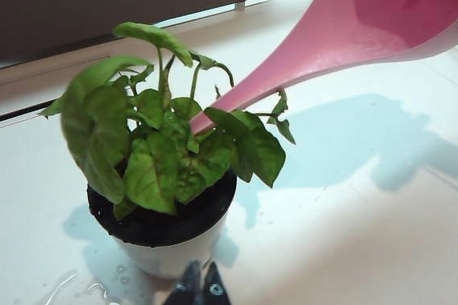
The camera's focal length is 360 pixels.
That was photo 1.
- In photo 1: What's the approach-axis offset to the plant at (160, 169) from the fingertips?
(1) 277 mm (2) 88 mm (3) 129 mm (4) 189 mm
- (3) 129 mm
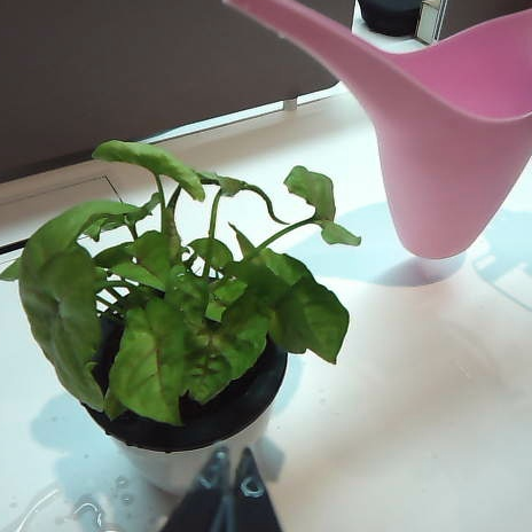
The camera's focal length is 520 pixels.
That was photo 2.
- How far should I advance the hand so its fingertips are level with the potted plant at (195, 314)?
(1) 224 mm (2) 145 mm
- (2) 145 mm
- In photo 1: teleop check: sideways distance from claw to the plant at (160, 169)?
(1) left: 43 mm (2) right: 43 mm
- (1) left: 43 mm
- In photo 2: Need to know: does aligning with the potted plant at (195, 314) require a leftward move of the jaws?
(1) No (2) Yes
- (2) Yes
